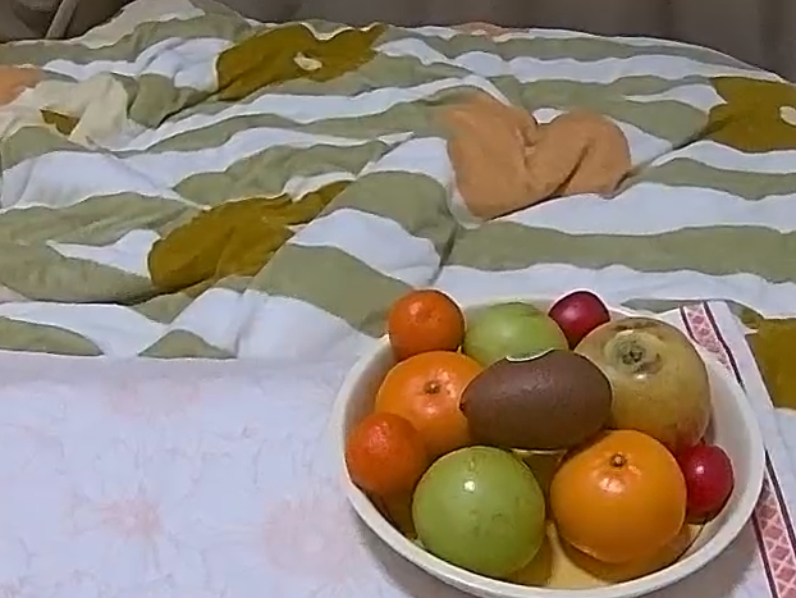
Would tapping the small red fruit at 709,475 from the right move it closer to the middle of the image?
yes
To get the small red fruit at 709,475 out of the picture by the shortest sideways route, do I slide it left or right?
right
